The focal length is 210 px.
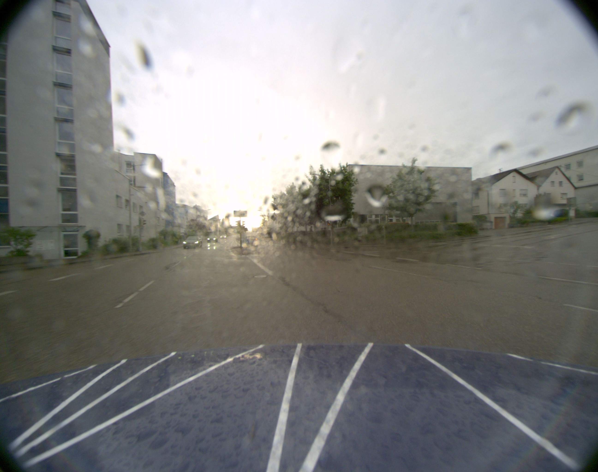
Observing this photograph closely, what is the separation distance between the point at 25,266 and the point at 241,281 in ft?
49.6

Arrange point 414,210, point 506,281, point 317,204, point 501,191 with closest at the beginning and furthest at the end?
point 506,281
point 414,210
point 317,204
point 501,191

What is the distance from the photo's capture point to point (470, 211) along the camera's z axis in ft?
120

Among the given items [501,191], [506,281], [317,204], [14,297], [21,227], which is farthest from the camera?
[501,191]

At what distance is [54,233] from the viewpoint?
16325 mm

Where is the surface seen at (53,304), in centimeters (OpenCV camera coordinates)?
(-616, 166, 525)

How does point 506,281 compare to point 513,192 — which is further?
point 513,192

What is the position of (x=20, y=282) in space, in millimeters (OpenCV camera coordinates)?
(-10853, 1722, 8142)

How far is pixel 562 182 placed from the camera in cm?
4719

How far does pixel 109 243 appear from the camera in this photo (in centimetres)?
2057

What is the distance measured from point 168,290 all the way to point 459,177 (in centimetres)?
4482

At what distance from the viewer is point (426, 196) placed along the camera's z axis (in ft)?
76.0

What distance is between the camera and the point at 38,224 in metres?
16.0

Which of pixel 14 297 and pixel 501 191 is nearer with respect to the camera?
pixel 14 297

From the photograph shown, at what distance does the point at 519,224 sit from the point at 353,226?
29615mm

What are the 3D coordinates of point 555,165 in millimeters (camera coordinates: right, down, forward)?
(68129, -19349, 56024)

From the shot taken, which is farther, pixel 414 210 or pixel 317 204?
pixel 317 204

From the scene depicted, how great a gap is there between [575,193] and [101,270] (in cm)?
8855

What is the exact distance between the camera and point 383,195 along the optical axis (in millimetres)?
34039

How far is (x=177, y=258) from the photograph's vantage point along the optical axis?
51.3 ft

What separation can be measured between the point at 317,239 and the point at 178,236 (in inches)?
914

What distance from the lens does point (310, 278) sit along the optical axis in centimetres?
814

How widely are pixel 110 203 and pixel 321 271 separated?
23.6 meters
